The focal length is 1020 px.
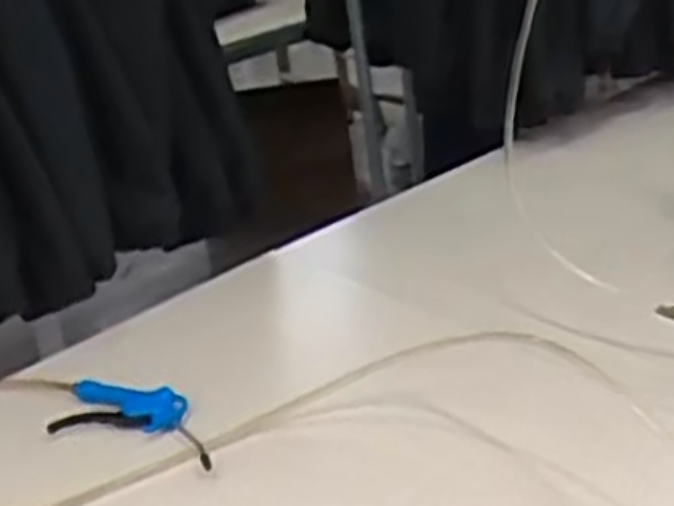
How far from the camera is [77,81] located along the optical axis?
1.197 meters

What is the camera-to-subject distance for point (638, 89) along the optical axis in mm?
1982

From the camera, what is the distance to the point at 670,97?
6.407ft

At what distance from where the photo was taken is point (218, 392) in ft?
4.348

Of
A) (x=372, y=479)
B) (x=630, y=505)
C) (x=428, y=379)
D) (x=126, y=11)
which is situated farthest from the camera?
(x=126, y=11)

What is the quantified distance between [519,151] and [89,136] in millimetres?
693

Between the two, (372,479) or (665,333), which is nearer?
(372,479)

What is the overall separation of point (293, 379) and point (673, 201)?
0.577m

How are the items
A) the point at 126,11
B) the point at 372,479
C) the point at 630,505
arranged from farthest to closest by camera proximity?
the point at 126,11, the point at 372,479, the point at 630,505

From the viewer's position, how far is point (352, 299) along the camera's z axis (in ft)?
4.150

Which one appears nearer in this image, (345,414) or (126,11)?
(345,414)

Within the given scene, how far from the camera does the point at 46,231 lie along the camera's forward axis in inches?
47.39

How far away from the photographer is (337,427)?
1.022m

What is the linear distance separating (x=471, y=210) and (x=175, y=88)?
426mm

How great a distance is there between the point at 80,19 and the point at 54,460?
19.57 inches

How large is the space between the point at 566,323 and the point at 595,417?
0.224 meters

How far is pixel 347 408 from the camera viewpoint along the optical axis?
1037mm

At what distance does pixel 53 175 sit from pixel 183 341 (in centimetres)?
27.6

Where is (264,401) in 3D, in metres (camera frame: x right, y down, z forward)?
(-0.093, 0.192, 1.325)

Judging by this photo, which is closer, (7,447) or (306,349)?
(7,447)

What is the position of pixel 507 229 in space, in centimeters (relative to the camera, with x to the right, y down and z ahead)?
(21.6, -2.9, 127.3)

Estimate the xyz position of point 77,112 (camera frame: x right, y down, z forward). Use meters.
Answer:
(-0.302, -0.164, 1.203)

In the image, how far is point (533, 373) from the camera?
1.067 m
